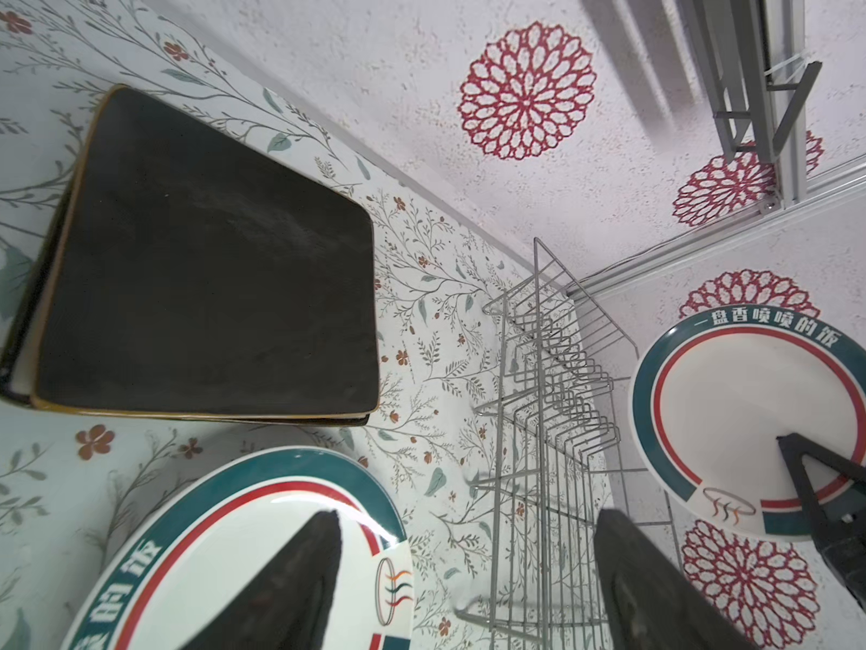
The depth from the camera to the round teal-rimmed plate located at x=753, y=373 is thirty-two centimetres.
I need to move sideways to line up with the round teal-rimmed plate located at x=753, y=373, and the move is twenty-five centimetres right.
